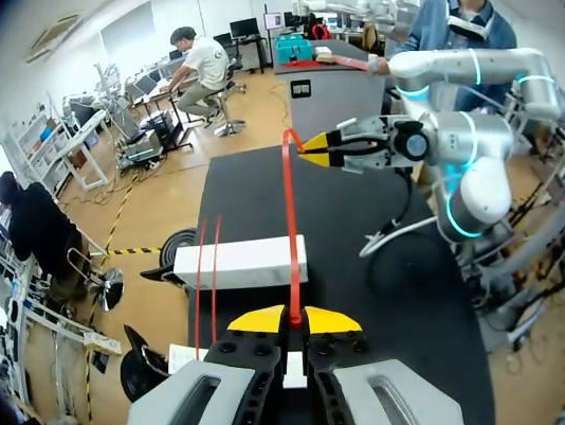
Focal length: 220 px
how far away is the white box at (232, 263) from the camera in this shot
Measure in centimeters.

42.2 centimeters.

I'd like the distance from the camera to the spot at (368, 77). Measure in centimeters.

143.7 centimeters.

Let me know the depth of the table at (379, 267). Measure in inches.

19.1 inches.

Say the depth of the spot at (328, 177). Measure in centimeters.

68.9 centimeters.

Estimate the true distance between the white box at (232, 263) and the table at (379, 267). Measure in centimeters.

33.4 centimeters.

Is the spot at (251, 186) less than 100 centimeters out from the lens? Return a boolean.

True

